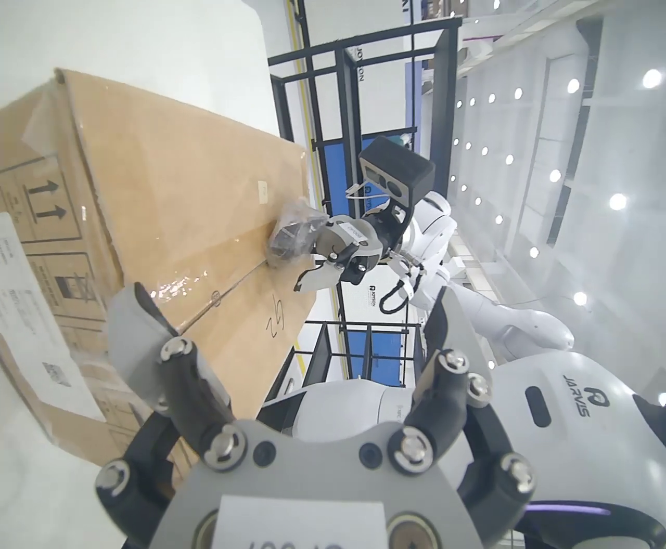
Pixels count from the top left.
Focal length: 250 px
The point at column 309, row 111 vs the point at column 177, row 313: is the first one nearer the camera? Nope
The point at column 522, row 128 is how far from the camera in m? 4.26 metres
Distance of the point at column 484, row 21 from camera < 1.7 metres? Nope
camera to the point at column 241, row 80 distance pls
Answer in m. 0.46 metres
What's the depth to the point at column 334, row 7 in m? 2.19 metres
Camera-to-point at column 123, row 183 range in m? 0.10 metres
